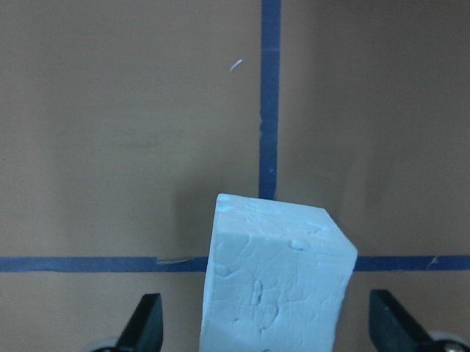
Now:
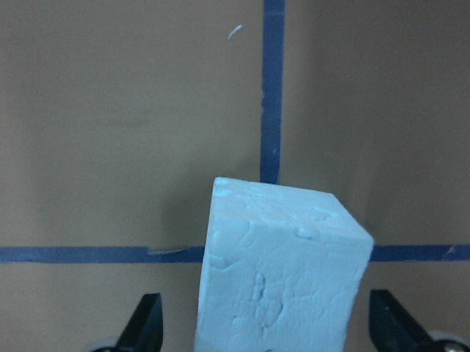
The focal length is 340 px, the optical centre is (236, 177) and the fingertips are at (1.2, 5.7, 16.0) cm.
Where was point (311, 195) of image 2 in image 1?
[305, 210]
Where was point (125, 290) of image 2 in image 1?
[134, 297]
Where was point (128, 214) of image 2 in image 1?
[138, 227]
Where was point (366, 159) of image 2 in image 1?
[355, 178]
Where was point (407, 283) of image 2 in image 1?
[394, 291]
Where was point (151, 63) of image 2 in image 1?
[161, 92]
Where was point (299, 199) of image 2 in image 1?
[293, 214]
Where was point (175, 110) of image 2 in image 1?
[182, 133]
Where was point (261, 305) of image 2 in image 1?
[259, 309]
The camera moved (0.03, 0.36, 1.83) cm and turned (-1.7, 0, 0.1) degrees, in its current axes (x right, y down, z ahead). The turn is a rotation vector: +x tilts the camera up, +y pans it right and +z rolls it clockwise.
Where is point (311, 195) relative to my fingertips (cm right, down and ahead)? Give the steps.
Same point in image 1: (305, 210)
Lens distortion: small
Corrected for the turn = (305, 210) rotated by (1.7, 0, -0.1) degrees = (305, 200)
Shift in x = 305 - 311 = -6 px, too small to triangulate
Estimated depth ~ 16.5 cm
Right of the camera = (x - centre x) * depth / focal length = (311 - 236) * 16.5 / 340 = 3.6 cm
Down from the camera = (y - centre y) * depth / focal length = (195 - 177) * 16.5 / 340 = 0.9 cm
Offset = (right, down, depth) - fingertips = (3.6, 0.9, 16.5) - (1.2, 5.7, 16.0) = (2.4, -4.8, 0.5) cm
Between the fingers? no
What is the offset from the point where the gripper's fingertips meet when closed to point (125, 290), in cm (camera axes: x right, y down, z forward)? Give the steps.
Same point in image 1: (134, 297)
Lens distortion: small
Corrected for the turn = (134, 297) rotated by (1.7, 0, -0.1) degrees = (135, 286)
Shift in x = 135 - 125 = 10 px
Pixels from centre = 135 - 236 = -101 px
Depth = (focal length * move right - pixels from centre * move ahead) / shift = (340 * 0.03 - (-101) * 1.83) / 10 = (10.2 - (-184.83)) / 10 = 195.03 / 10 = 19.5 cm
Right of the camera = (x - centre x) * depth / focal length = (125 - 236) * 19.5 / 340 = -6.4 cm
Down from the camera = (y - centre y) * depth / focal length = (290 - 177) * 19.5 / 340 = 6.5 cm
Offset = (right, down, depth) - fingertips = (-6.4, 6.5, 19.5) - (1.2, 5.7, 16.0) = (-7.6, 0.8, 3.5) cm
Between the fingers? no
